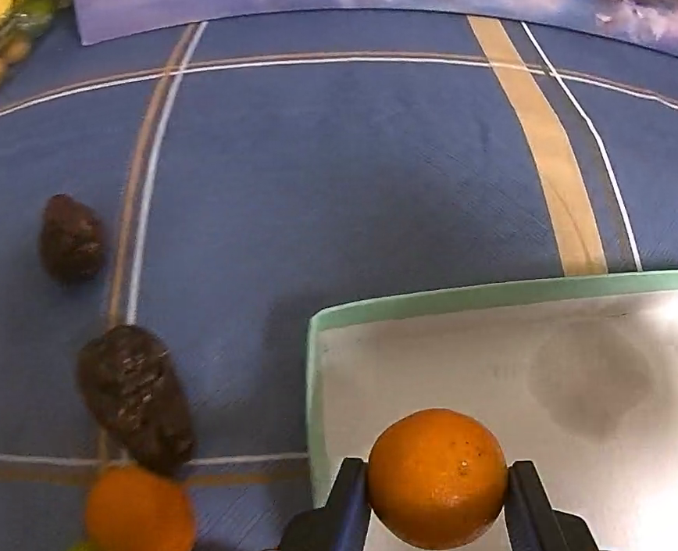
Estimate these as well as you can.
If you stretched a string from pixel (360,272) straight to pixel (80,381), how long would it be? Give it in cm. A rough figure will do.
12 cm
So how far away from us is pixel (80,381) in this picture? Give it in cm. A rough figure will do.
15 cm
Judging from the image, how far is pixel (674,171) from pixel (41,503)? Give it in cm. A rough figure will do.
36 cm
